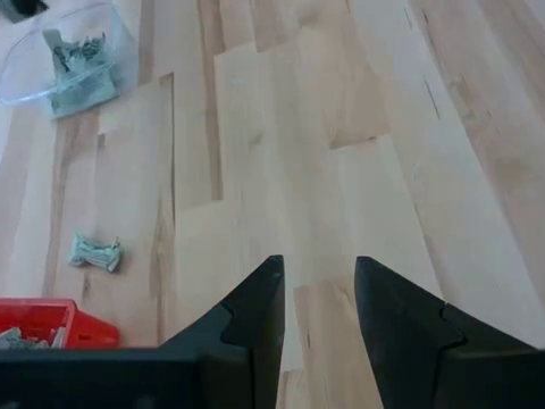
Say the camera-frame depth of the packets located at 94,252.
The packets located at 94,252 sits about 29.6cm away.
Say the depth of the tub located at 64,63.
The tub located at 64,63 sits about 39.1cm away.
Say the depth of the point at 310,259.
The point at 310,259 sits about 24.1cm away.
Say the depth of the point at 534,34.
The point at 534,34 sits about 24.4cm away.
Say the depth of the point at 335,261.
The point at 335,261 sits about 23.4cm away.
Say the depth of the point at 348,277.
The point at 348,277 sits about 22.7cm away.
